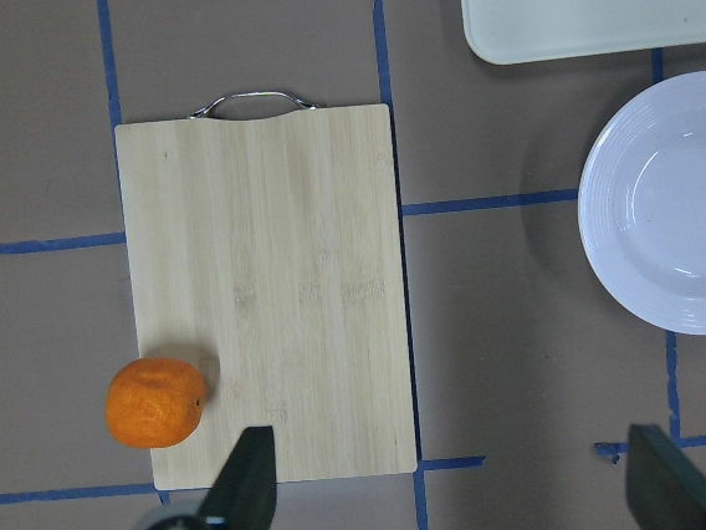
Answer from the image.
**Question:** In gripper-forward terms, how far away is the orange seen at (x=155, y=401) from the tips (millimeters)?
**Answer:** 285 mm

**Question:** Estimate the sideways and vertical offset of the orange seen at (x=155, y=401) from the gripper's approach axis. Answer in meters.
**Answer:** 0.209 m to the left, then 0.108 m down

